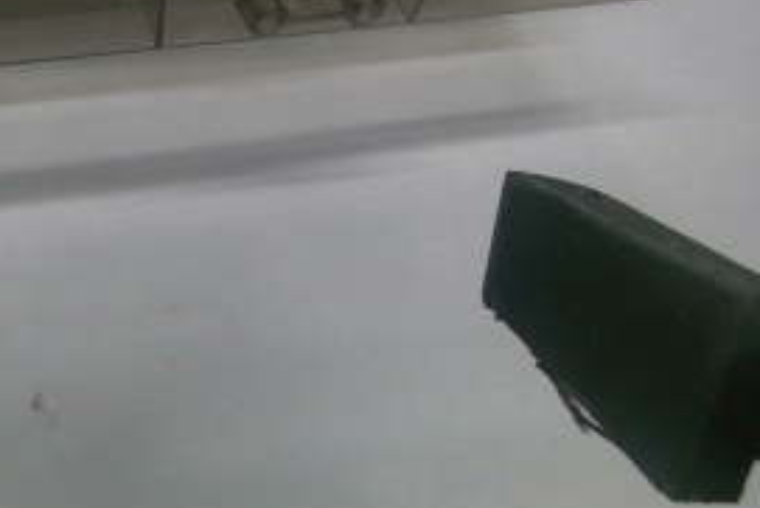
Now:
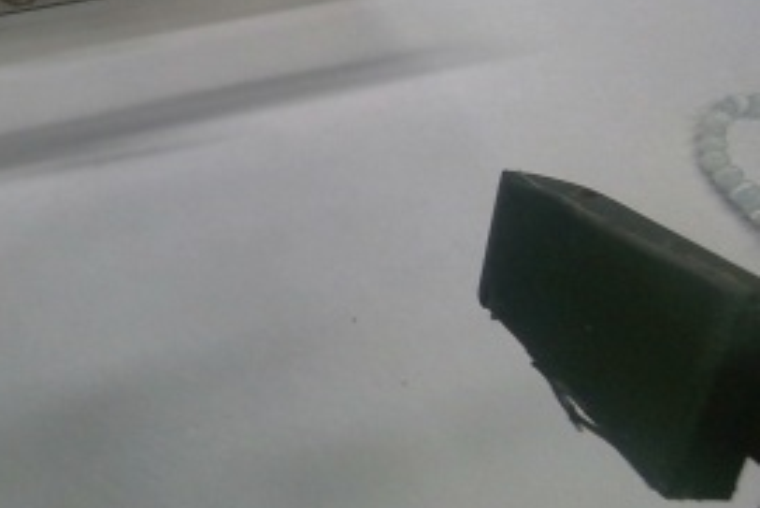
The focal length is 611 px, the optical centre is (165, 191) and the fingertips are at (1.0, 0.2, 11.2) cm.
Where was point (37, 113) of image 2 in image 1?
[229, 132]
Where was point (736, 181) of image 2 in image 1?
out of view
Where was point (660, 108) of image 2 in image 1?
out of view
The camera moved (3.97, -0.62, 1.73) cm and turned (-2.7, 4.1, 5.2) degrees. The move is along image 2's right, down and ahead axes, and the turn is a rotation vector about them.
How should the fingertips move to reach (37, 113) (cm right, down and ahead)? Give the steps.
In image 1: (229, 132)
Lens distortion: small
Without the rotation = (229, 132) rotated by (2.7, -4.1, -5.2) degrees = (178, 100)
Shift in x = 178 − 37 = 141 px
Pixels from centre = 178 − 165 = 13 px
Depth = (focal length × move right − pixels from centre × move ahead) ÷ shift = (611 × 3.97 − 13 × 1.73) ÷ 141 = (2425.67 − 22.49) ÷ 141 = 2403.18 ÷ 141 = 17.0 cm
Right of the camera = (x − centre x) × depth ÷ focal length = (37 − 165) × 17.0 ÷ 611 = -3.6 cm
Down from the camera = (y − centre y) × depth ÷ focal length = (113 − 191) × 17.0 ÷ 611 = -2.2 cm
From the fingertips = (right, down, depth) − fingertips = (-3.6, -2.2, 17.0) − (1.0, 0.2, 11.2) = (-4.6, -2.4, 5.8) cm
Would the fingertips close on that exact spot? no
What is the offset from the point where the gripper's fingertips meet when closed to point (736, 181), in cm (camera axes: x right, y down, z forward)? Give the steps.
In image 1: out of view, so can't triangulate
Depth ≈ 15.7 cm
Right of the camera = (x − centre x) × depth ÷ focal length = (736 − 165) × 15.7 ÷ 611 = 14.7 cm
Down from the camera = (y − centre y) × depth ÷ focal length = (181 − 191) × 15.7 ÷ 611 = -0.3 cm
From the fingertips = (right, down, depth) − fingertips = (14.7, -0.3, 15.7) − (1.0, 0.2, 11.2) = (13.7, -0.5, 4.5) cm
Would the fingertips close on that exact spot? no
